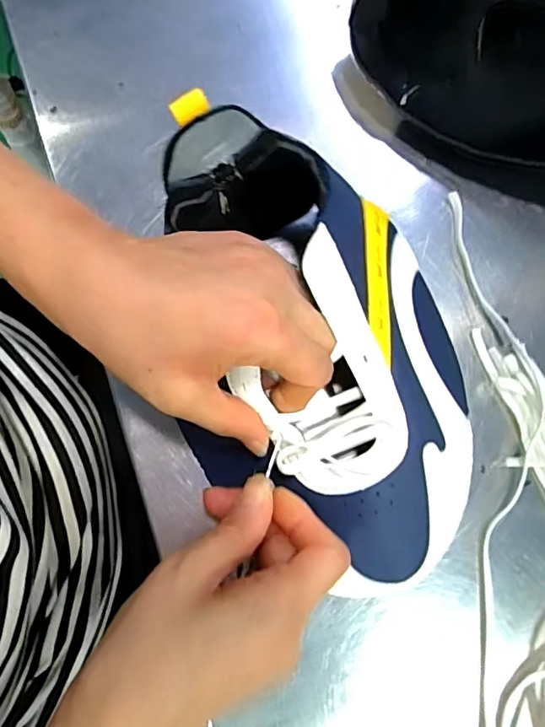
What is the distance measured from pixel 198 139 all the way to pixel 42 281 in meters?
0.094

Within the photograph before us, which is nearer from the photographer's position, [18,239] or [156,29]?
[18,239]

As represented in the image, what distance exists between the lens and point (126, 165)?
1.166 feet

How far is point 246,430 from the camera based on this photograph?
24.2 cm

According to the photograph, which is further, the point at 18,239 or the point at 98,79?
the point at 98,79

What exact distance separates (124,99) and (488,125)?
0.231m

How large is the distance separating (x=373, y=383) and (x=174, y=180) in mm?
134

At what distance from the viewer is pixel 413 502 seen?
0.252 metres

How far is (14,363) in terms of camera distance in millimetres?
346

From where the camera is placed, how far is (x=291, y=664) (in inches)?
7.92

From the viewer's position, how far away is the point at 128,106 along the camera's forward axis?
0.337 meters

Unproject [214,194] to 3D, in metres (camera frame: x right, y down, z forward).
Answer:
(-0.029, -0.085, 0.259)

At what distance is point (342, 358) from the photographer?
241mm

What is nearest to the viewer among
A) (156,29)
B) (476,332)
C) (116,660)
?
(116,660)

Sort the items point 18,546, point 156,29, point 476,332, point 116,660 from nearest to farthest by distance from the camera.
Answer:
1. point 116,660
2. point 18,546
3. point 476,332
4. point 156,29

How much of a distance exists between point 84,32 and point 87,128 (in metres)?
0.062

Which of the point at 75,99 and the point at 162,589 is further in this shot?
the point at 75,99

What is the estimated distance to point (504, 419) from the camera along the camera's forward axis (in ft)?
0.990

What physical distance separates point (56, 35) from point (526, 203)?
0.323 m

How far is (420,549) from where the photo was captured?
252 millimetres

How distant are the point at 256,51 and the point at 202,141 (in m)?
0.148

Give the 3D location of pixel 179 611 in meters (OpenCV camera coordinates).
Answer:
(-0.034, 0.091, 0.189)

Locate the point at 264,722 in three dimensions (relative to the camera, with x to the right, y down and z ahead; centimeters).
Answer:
(-0.6, 25.0, 35.7)
